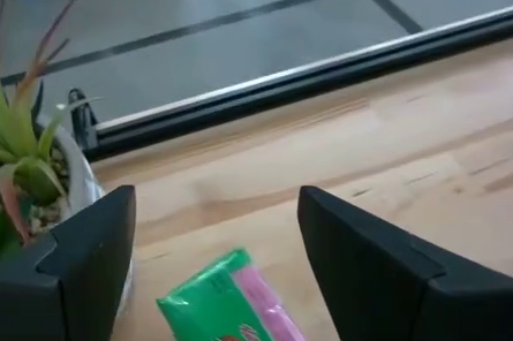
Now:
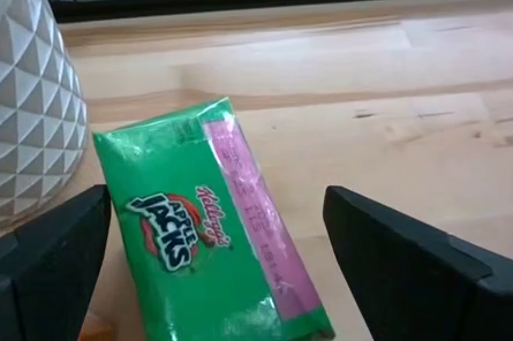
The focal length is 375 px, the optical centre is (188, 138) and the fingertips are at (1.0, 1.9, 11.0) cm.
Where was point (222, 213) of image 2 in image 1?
out of view
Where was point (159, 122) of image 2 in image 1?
[200, 278]
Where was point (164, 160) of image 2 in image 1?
[211, 310]
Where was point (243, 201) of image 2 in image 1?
[273, 327]
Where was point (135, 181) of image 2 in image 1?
[194, 331]
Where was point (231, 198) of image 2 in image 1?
[263, 328]
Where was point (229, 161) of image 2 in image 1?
[257, 300]
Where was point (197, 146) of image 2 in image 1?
[232, 294]
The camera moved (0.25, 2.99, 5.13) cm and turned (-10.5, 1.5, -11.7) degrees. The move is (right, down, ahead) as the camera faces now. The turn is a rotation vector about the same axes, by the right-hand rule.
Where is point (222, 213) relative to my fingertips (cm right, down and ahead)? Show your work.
In image 1: out of view, so can't triangulate
Depth by eye ≈ 9.7 cm
Right of the camera = (x - centre x) × depth / focal length = (222 - 188) × 9.7 / 375 = 0.9 cm
Down from the camera = (y - centre y) × depth / focal length = (213 - 138) × 9.7 / 375 = 1.9 cm
From the fingertips = (right, down, depth) - fingertips = (0.9, 1.9, 9.7) - (1.0, 1.9, 11.0) = (-0.1, 0.0, -1.3) cm
Between the fingers? yes
